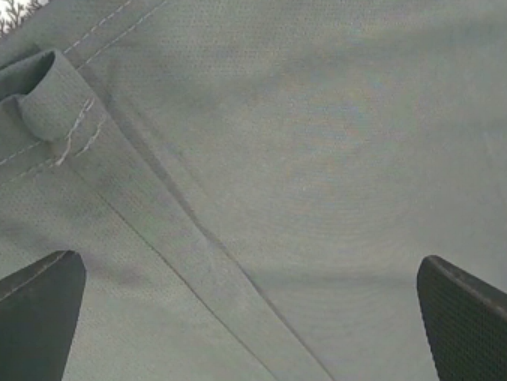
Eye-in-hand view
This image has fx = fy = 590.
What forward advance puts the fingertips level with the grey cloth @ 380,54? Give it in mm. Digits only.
99
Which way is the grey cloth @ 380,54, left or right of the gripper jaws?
right
